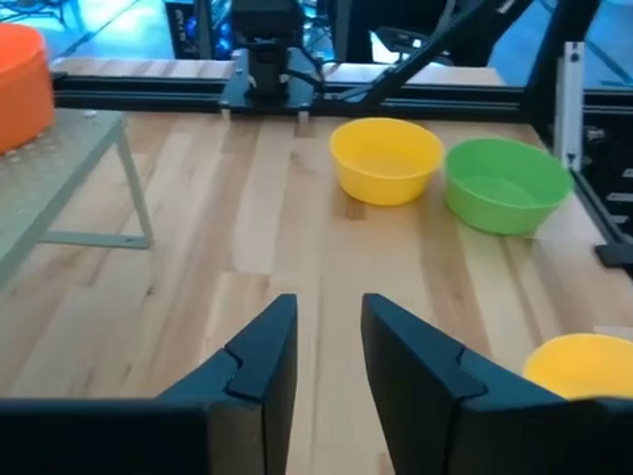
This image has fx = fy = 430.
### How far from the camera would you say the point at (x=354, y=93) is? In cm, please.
59.4

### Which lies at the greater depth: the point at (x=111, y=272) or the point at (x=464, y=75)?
point at (x=464, y=75)

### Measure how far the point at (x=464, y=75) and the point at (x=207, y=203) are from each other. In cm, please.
47.6

